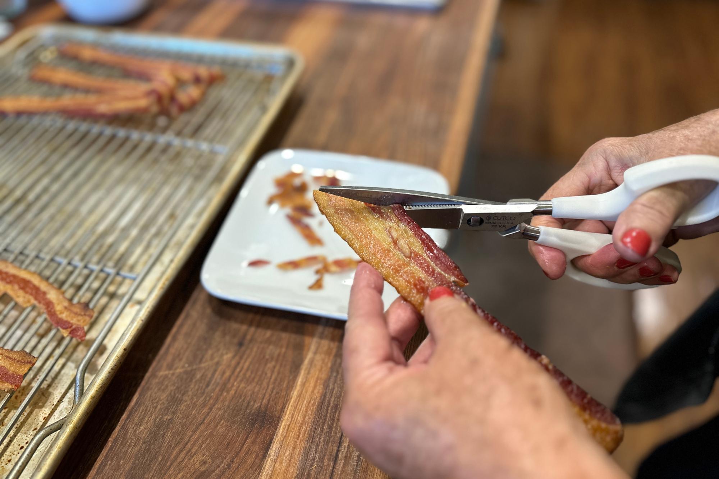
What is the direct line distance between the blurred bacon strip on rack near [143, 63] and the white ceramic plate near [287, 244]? 28.3 cm.
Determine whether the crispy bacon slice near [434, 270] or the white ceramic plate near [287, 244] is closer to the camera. The crispy bacon slice.
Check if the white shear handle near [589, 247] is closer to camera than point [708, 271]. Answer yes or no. Yes.
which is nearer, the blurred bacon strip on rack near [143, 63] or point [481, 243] The blurred bacon strip on rack near [143, 63].
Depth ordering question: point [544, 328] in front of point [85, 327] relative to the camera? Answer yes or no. No.
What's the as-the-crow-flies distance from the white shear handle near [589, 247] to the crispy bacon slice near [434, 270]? 8.9 cm.
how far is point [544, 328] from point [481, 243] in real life 14.8 cm.
